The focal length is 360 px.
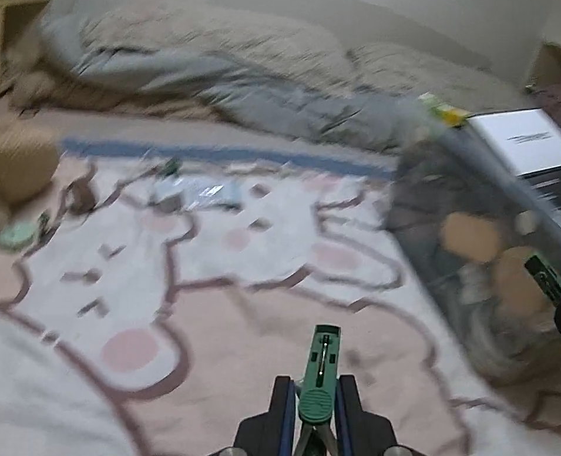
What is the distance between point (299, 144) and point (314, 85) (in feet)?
0.544

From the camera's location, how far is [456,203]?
0.370 metres

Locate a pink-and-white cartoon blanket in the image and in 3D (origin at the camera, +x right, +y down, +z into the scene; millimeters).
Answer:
(80, 364), at (-162, 99, 241)

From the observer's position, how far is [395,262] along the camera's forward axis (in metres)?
0.456

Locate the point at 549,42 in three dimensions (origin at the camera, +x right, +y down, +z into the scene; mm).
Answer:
(1170, -940, 1154)

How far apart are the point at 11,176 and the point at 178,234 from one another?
231 mm

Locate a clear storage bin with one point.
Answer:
[497,246]

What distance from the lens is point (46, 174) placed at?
1.338 ft

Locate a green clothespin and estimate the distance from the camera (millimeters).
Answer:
(319, 381), 105 millimeters

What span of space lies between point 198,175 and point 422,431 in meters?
0.434

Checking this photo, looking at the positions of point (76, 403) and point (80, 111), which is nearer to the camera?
point (76, 403)

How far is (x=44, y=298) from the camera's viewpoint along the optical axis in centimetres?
29.1

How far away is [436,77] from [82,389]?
1.113m

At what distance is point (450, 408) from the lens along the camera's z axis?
26.6cm

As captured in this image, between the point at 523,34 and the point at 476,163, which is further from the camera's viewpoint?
the point at 523,34

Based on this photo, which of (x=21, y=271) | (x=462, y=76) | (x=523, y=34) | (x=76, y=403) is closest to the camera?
(x=76, y=403)

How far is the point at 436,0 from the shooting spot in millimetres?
1112

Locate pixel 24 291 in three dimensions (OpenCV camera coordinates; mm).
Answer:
(-258, 48, 291)

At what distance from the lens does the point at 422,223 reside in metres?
0.440

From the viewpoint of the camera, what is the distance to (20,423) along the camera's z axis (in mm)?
180
